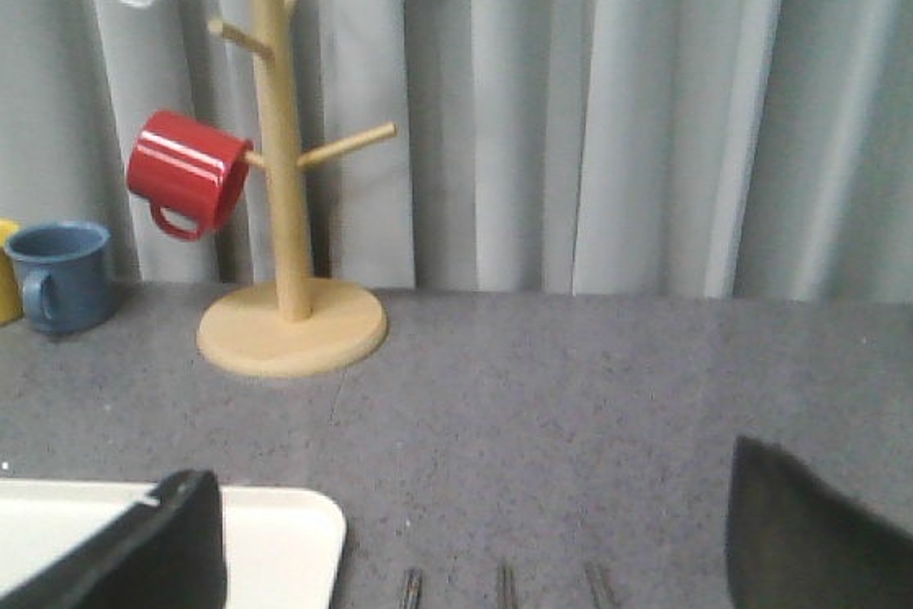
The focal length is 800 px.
**fingertips to the white plate @ [10, 526], forward component along the gripper's pointing direction only, in inches?**
11 inches

**For the next grasp on the white plate @ [10, 526], shift left or shift right?**
left

